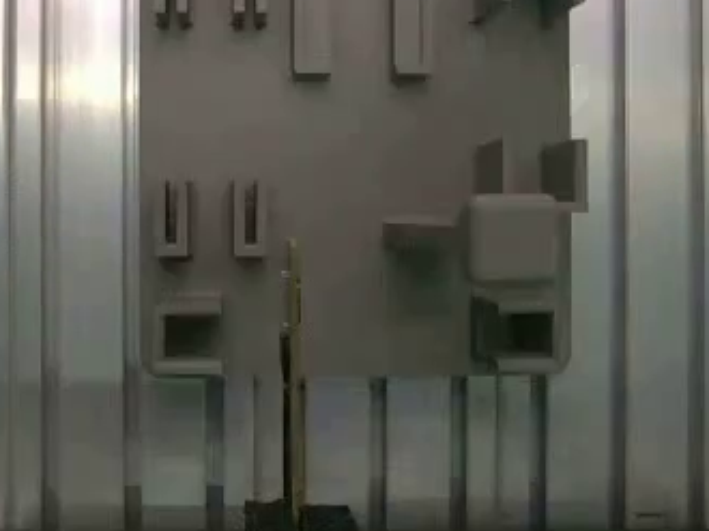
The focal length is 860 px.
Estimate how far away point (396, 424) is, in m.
0.41
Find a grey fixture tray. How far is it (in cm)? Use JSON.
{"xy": [357, 84], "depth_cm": 40.8}
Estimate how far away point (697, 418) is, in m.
0.42
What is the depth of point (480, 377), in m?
0.41
